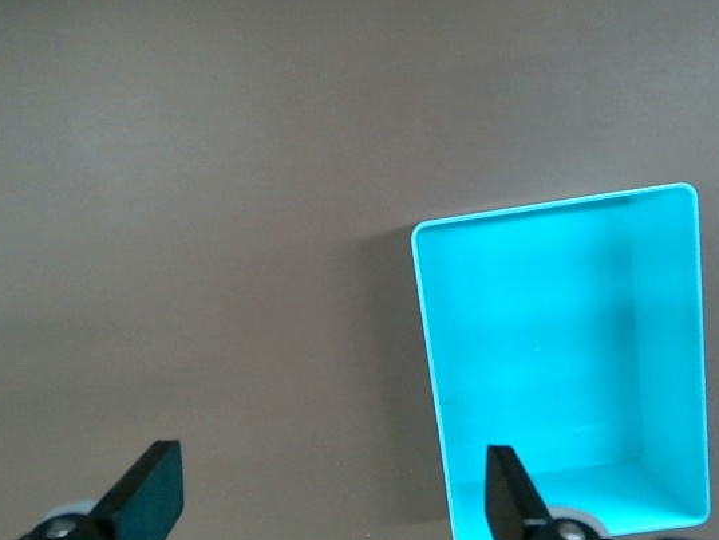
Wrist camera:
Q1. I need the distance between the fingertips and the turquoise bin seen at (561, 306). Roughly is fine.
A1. 436 mm

